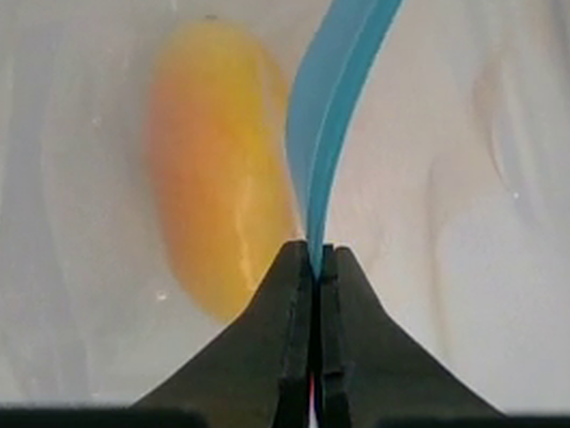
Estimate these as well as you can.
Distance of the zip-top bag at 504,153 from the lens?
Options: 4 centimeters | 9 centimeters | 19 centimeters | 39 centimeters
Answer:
39 centimeters
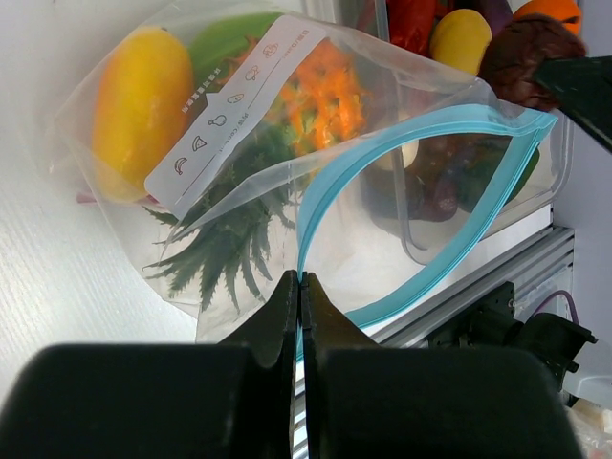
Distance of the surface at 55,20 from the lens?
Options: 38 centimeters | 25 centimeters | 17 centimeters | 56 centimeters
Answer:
25 centimeters
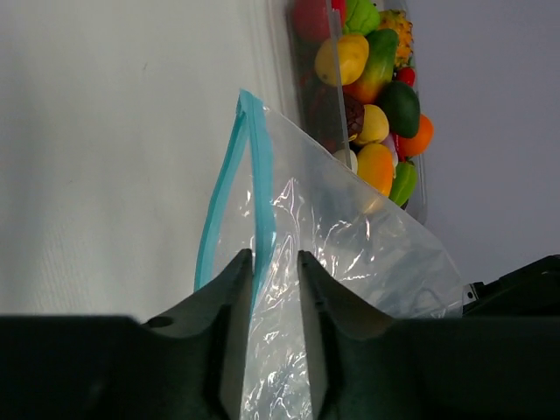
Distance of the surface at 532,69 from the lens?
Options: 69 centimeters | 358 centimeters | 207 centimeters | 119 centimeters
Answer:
69 centimeters
